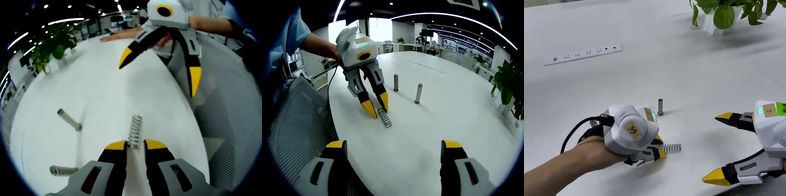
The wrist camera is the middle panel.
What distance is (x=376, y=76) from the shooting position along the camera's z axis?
19.4cm

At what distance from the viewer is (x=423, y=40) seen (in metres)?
3.25

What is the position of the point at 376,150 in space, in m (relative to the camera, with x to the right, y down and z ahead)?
(-0.032, 0.097, 0.137)

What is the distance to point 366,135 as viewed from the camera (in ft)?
0.53

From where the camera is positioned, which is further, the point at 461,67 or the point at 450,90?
the point at 461,67

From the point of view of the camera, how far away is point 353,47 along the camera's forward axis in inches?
4.41

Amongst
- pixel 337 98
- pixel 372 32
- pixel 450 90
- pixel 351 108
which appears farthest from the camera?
pixel 372 32

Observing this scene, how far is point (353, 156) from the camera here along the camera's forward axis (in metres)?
0.12

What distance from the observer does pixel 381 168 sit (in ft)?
0.36

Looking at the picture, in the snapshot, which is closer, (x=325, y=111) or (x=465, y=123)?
(x=465, y=123)

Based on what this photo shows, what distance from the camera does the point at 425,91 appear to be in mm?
286

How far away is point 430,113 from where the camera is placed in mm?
204

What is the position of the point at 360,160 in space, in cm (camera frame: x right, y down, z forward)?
(-6.0, 11.3, 11.7)

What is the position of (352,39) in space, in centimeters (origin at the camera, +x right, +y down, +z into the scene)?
(-7.0, -10.3, 11.2)

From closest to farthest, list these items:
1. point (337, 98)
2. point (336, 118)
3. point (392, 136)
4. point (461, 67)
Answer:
point (392, 136), point (336, 118), point (337, 98), point (461, 67)

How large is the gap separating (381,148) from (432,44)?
4.76 metres

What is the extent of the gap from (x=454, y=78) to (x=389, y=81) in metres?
0.36

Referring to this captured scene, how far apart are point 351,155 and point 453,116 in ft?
0.85

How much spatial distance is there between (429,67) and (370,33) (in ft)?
15.22

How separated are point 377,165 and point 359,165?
3.4 cm

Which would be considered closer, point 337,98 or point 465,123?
point 465,123

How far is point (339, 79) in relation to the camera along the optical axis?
0.40 m

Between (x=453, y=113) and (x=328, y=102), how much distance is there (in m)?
0.42
